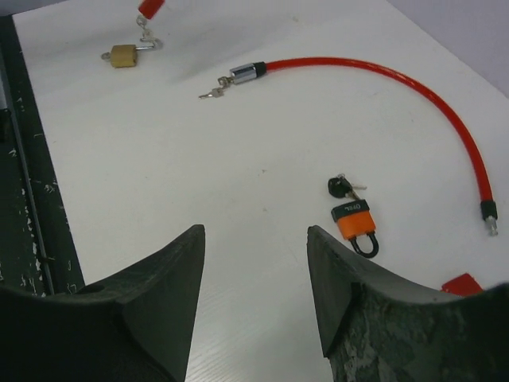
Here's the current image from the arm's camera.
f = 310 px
Distance from the fingertips to the orange padlock: 0.265 metres.
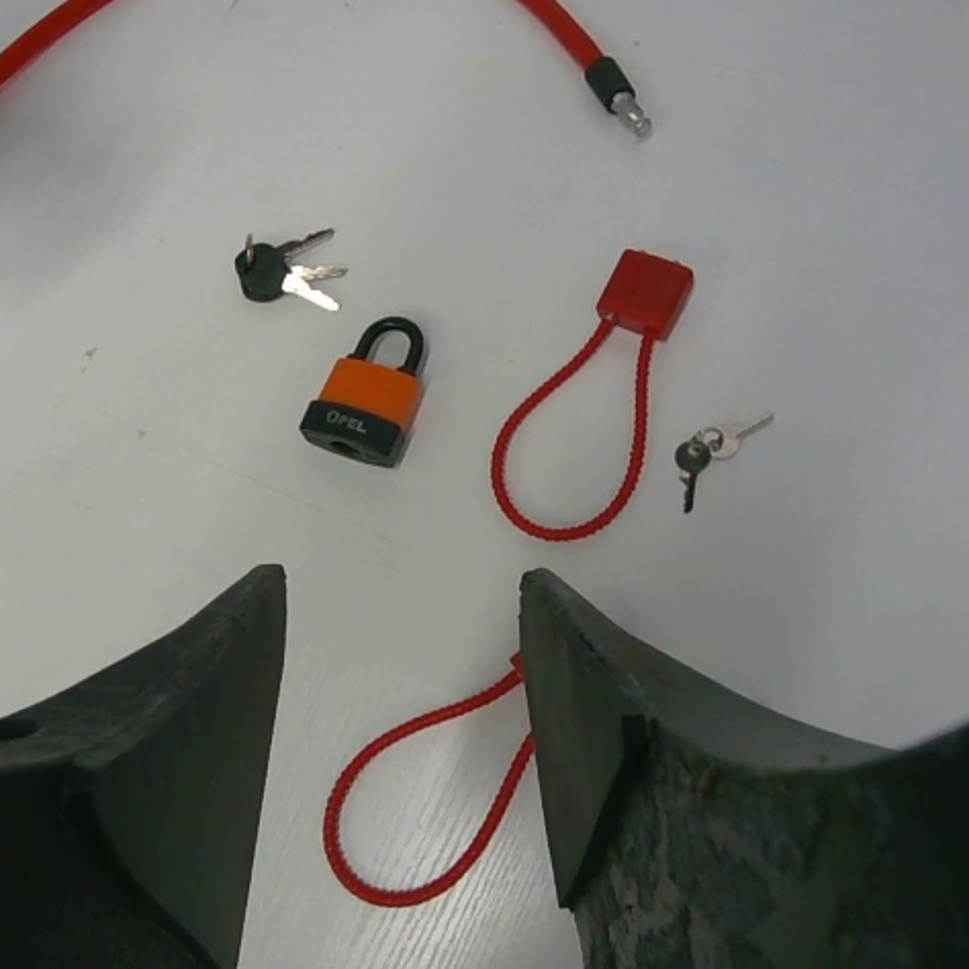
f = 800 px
Distance from the fingertips to the padlock: 0.214 metres.
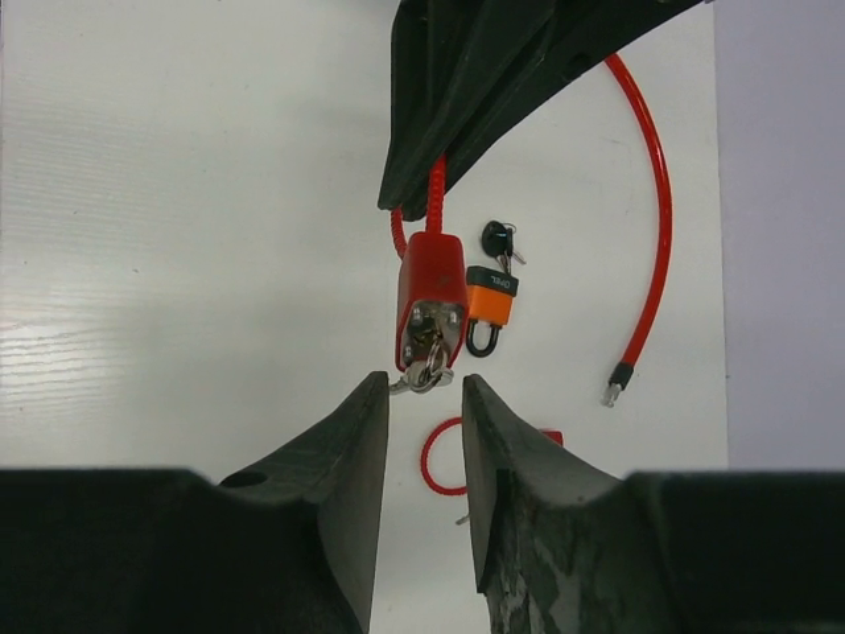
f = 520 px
Distance from the fingertips to the red plastic lock located at <432, 311>: 0.024 metres.
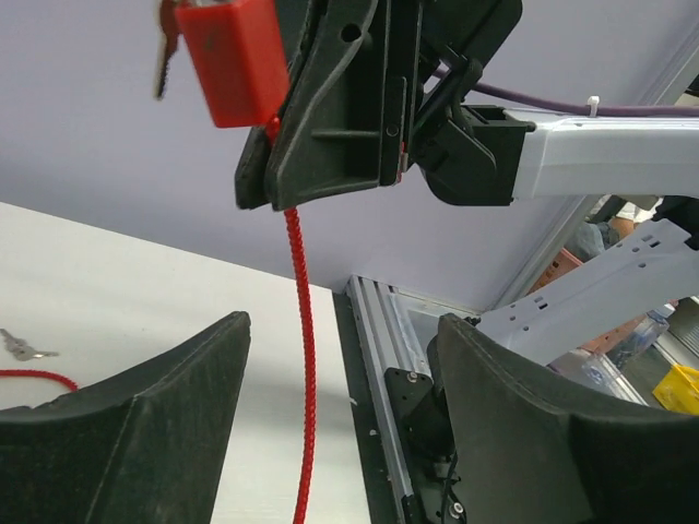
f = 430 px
Distance from the fingertips to the silver key located at <18, 346>: 0.380 metres.
